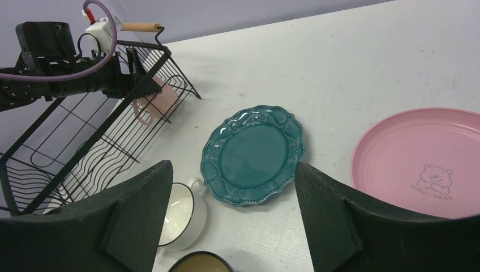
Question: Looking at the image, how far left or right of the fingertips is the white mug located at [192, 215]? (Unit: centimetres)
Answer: 6.9 left

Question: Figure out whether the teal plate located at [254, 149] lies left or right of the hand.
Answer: right

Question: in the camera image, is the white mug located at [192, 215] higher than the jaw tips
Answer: no

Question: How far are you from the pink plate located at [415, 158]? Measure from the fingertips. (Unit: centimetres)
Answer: 31.3

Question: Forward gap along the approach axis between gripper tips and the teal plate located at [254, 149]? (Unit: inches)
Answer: 7.6

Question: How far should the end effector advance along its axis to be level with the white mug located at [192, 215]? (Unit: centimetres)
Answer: 7.2

